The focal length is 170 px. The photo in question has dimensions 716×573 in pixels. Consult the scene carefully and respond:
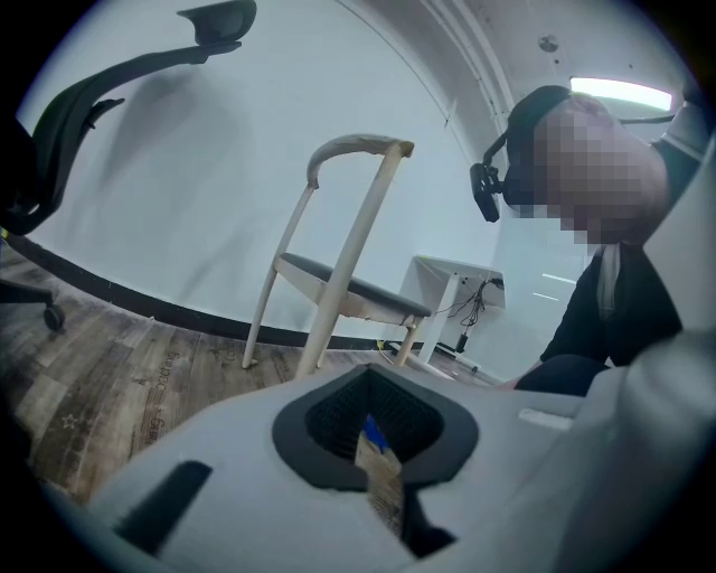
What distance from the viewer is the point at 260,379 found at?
47.8 centimetres

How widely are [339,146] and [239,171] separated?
0.497 m

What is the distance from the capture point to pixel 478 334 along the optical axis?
1.737 metres

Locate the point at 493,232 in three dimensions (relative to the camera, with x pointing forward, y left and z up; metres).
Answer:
(1.957, -1.848, 0.752)

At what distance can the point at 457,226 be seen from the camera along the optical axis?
155.5 cm

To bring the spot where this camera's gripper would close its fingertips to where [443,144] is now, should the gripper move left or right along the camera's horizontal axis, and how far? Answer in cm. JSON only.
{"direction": "right", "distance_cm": 73.5}

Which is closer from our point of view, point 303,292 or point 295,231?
point 303,292

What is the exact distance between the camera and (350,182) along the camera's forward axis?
781mm

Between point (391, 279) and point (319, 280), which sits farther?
point (391, 279)

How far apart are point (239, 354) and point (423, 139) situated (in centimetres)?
175.7

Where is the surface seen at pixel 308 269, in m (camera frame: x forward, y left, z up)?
(0.323, 0.107, 0.033)

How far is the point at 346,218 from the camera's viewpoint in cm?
82.0

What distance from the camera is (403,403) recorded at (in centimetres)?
7.5

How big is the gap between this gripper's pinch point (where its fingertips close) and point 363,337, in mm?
1039

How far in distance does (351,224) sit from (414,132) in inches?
35.94

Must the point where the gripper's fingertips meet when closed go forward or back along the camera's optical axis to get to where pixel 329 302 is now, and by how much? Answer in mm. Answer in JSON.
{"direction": "forward", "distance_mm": 127}

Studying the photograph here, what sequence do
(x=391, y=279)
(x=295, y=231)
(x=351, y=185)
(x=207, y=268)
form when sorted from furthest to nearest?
(x=391, y=279), (x=351, y=185), (x=295, y=231), (x=207, y=268)

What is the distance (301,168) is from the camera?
0.622 meters

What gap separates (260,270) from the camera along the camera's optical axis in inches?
25.07

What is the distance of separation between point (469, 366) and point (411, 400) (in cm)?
214.3

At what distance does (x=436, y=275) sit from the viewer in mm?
1371

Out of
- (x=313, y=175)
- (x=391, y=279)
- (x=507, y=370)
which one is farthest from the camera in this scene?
(x=507, y=370)

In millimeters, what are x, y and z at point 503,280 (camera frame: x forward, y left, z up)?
(831, -844, 32)

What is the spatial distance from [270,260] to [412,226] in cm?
94.3

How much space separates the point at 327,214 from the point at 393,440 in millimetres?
823

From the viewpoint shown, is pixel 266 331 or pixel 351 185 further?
pixel 351 185

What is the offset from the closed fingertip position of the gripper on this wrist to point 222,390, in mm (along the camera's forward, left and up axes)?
(244, 411, -247)
